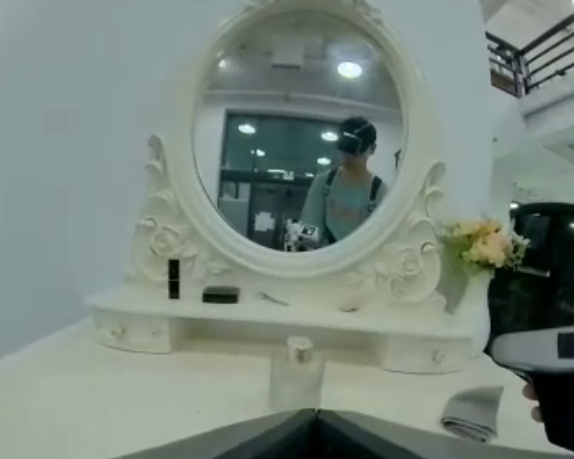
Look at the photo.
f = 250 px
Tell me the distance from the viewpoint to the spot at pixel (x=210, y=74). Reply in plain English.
Depth: 0.521 m.
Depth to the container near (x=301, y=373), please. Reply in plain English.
0.236 m.
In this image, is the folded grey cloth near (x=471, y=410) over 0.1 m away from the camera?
Yes.
